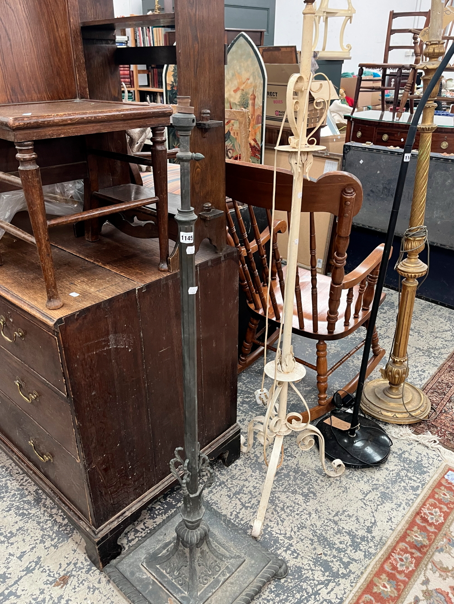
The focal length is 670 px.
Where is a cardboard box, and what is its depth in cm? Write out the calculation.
Position in the image: (281, 93)
Edges: (267, 86), (338, 97)
Apparent size = sqrt((338 - 267)^2 + (97 - 86)^2) = 72 px
Real size: about 39.2 cm
Distance from the camera = focal length * real size / apparent size = 670 * 39.2 / 72 = 364.8 cm
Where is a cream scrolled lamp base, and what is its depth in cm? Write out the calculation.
Position in the image: (286, 362)
Edges: (256, 537), (298, 151)
Apparent size = sqrt((298 - 256)^2 + (537 - 151)^2) = 388 px
Real size: about 111.1 cm
Distance from the camera = focal length * real size / apparent size = 670 * 111.1 / 388 = 191.8 cm
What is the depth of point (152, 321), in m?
1.838
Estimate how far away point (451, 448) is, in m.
2.340
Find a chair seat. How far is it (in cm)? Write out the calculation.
Position in the image: (321, 307)
Edges: (248, 304), (365, 319)
Apparent size = sqrt((365 - 248)^2 + (319 - 304)^2) = 118 px
Real size: about 42.8 cm
Distance from the camera = focal length * real size / apparent size = 670 * 42.8 / 118 = 243.0 cm
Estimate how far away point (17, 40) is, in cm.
189.0
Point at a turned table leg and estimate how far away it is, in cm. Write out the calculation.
Position in the image: (37, 217)
Edges: (23, 142), (54, 309)
Apparent size = sqrt((54 - 23)^2 + (309 - 142)^2) = 170 px
Real size: about 40.3 cm
Distance from the camera = focal length * real size / apparent size = 670 * 40.3 / 170 = 158.8 cm
